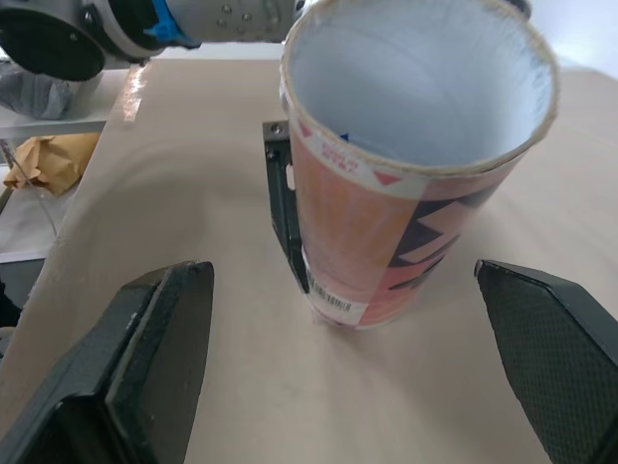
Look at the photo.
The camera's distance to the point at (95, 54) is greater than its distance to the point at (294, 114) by 6.1 inches.
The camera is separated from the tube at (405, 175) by 3.7 inches.
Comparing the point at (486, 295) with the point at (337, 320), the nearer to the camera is the point at (486, 295).
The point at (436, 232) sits 4.7 inches from the camera.
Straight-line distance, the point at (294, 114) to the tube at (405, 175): 1.3 inches.
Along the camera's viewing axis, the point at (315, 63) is 4.8 inches out.
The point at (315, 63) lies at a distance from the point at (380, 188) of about 2.0 inches.
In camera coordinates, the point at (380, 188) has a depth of 4.0 inches.
